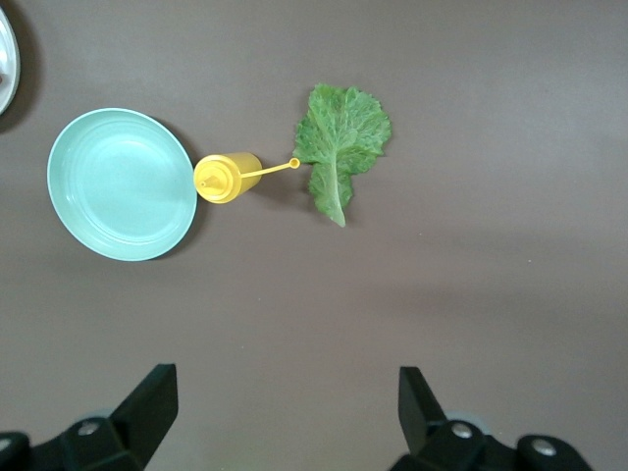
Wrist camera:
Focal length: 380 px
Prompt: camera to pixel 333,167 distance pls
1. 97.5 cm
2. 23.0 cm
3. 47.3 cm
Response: 3

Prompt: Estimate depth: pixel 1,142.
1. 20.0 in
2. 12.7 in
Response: 1

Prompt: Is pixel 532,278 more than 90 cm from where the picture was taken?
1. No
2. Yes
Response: 1

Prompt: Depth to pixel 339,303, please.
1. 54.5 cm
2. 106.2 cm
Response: 1

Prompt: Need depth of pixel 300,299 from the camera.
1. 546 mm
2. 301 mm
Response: 1

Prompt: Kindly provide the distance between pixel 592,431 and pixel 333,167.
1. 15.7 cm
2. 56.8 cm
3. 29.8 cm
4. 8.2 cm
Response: 2

